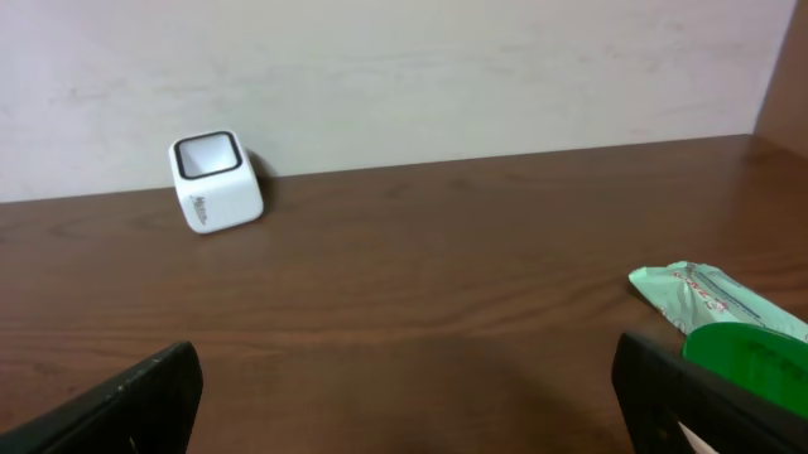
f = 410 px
How far forward must the end effector still travel before its fingertips draw even with the pale green packet @ (700, 298), in m? Round it. Reply in plain English. -> Roughly 0.18 meters ahead of the tips.
Should the jaws be shifted right to match up with the pale green packet @ (700, 298)? Answer yes or no. -> yes
